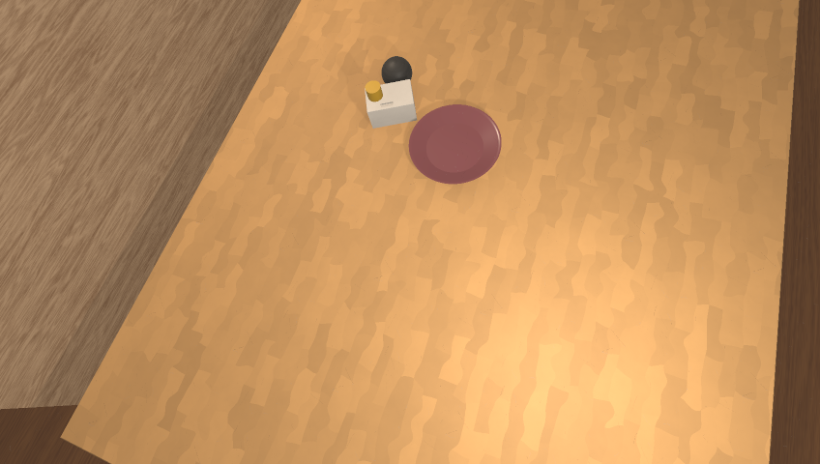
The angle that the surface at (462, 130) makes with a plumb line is 90 degrees.
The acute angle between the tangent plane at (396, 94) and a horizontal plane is 0 degrees.
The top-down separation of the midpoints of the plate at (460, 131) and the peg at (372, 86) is 18 cm.
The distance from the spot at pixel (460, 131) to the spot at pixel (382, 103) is 17 cm.
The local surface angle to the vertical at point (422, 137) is 63 degrees.
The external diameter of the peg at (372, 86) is 3 cm.
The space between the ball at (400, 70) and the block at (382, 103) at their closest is 1 cm.
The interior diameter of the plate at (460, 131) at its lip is 18 cm.
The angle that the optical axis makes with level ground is 68 degrees.
